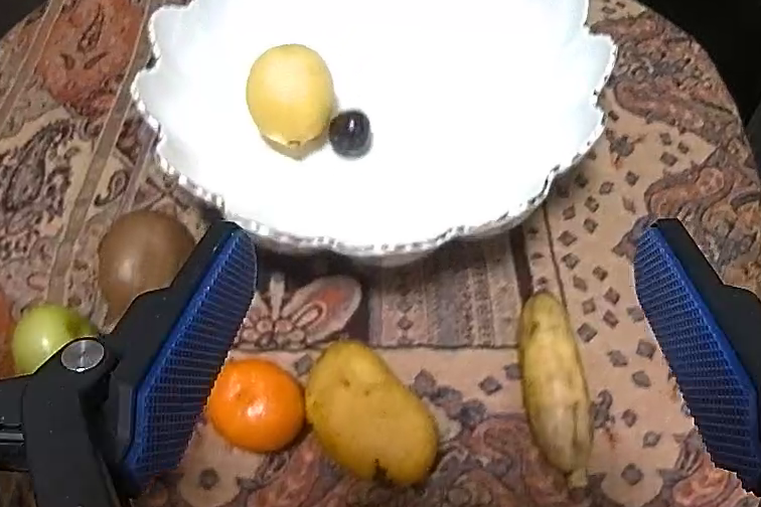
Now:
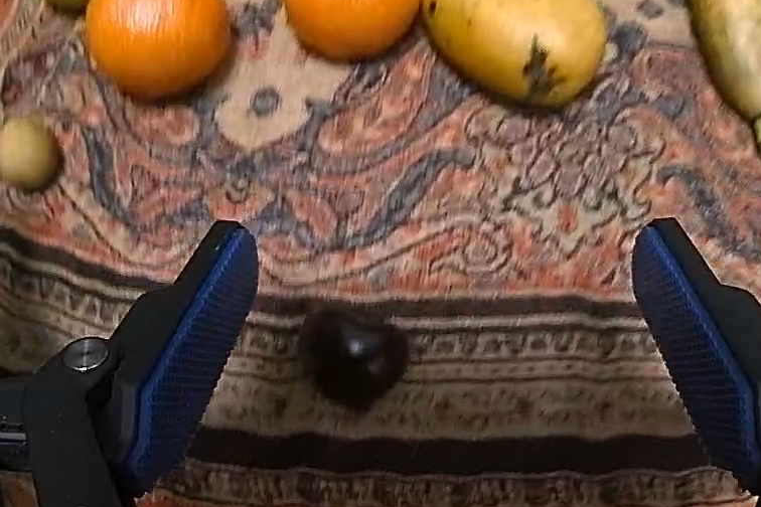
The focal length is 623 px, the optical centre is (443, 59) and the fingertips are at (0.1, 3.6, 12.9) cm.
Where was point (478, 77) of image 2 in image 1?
[349, 467]
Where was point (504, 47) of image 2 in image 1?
[359, 460]
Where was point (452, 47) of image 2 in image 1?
[328, 451]
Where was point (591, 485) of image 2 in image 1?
out of view
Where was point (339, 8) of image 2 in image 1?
[247, 430]
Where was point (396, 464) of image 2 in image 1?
out of view
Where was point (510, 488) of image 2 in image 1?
out of view
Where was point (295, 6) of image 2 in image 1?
[218, 424]
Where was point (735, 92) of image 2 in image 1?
[549, 456]
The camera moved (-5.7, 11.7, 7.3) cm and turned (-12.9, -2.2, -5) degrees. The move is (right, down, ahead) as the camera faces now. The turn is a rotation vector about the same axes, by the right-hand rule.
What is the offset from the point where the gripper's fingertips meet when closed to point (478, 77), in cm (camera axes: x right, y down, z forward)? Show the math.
Same point in image 1: (349, 467)
Lens distortion: too large to triangulate
Estimated depth ≈ 19.3 cm
Right of the camera = (x - centre x) × depth / focal length = (478 - 443) × 19.3 / 623 = 1.1 cm
Down from the camera = (y - centre y) × depth / focal length = (77 - 59) × 19.3 / 623 = 0.6 cm
From the fingertips = (right, down, depth) - fingertips = (1.1, 0.6, 19.3) - (0.1, 3.6, 12.9) = (1.0, -3.0, 6.4) cm
Would closing now pinch that exact spot? no
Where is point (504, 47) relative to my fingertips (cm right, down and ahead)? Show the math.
Same point in image 1: (359, 460)
Lens distortion: too large to triangulate
Estimated depth ≈ 18.1 cm
Right of the camera = (x - centre x) × depth / focal length = (504 - 443) × 18.1 / 623 = 1.8 cm
Down from the camera = (y - centre y) × depth / focal length = (47 - 59) × 18.1 / 623 = -0.3 cm
From the fingertips = (right, down, depth) - fingertips = (1.8, -0.3, 18.1) - (0.1, 3.6, 12.9) = (1.7, -3.9, 5.2) cm
Would closing now pinch that exact spot? no
